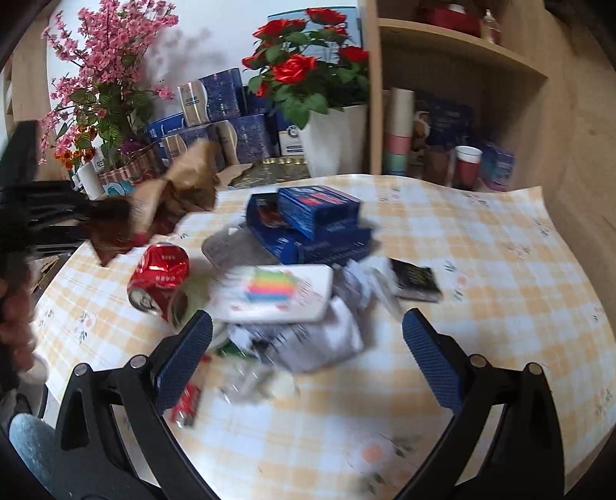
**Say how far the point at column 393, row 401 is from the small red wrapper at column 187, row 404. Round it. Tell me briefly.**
They're about 19 centimetres apart.

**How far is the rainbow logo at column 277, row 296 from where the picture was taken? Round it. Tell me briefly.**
Depth: 19 centimetres.

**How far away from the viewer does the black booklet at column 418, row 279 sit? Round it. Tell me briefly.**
That's 25 centimetres.

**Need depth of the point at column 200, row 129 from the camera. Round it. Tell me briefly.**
Approximately 62 centimetres.

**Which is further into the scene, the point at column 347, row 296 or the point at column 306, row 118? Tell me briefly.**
The point at column 306, row 118 is further away.

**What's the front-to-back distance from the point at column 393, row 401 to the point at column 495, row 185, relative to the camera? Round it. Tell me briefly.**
Around 32 centimetres deeper.

